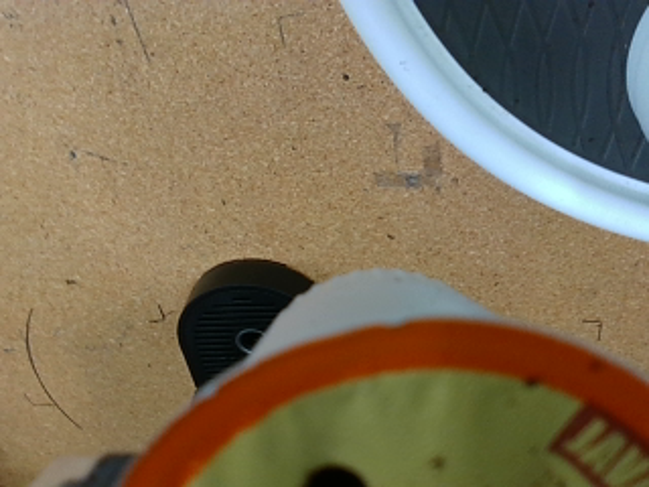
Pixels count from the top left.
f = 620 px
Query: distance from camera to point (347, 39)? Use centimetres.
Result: 35.9 centimetres.
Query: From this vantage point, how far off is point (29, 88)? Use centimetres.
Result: Estimated at 39.8 centimetres.
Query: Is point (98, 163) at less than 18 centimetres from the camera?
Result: Nope
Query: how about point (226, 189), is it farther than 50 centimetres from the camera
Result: Nope
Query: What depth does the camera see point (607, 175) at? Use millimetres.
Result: It's 194 millimetres away.
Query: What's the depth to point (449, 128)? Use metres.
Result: I'd estimate 0.182 metres.
